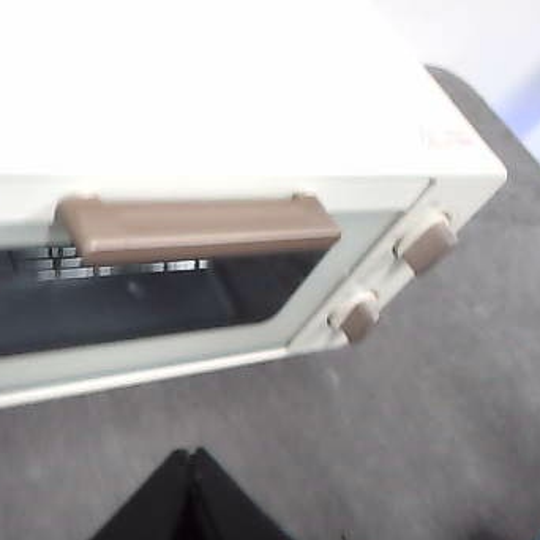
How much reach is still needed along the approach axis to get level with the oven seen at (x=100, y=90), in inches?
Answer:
8.7in
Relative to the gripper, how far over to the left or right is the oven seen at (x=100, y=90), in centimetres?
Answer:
3.9cm left
